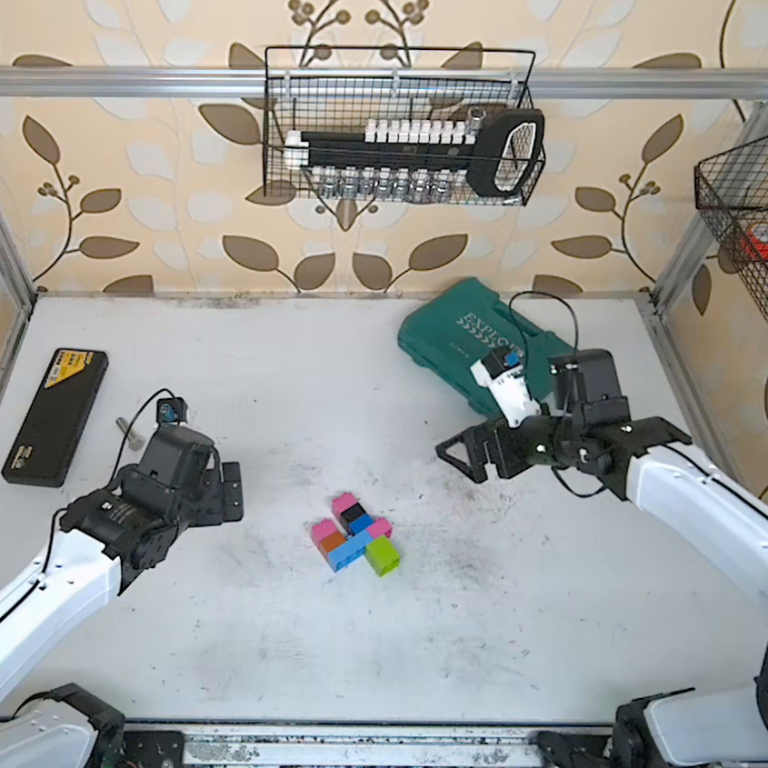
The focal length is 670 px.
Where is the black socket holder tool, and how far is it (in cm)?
(498, 153), 84.9 cm
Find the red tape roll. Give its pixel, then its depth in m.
(766, 239), 0.816 m
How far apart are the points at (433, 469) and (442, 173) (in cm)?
42.8
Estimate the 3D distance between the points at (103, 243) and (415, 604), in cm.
78.8
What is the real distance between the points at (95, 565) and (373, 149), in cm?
58.3
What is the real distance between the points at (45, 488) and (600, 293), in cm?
102.4
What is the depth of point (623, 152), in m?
1.043
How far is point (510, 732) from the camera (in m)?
0.781
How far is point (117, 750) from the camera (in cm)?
68.1
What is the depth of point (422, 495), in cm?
97.4
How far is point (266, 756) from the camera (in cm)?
76.9
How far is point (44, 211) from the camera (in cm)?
112.1
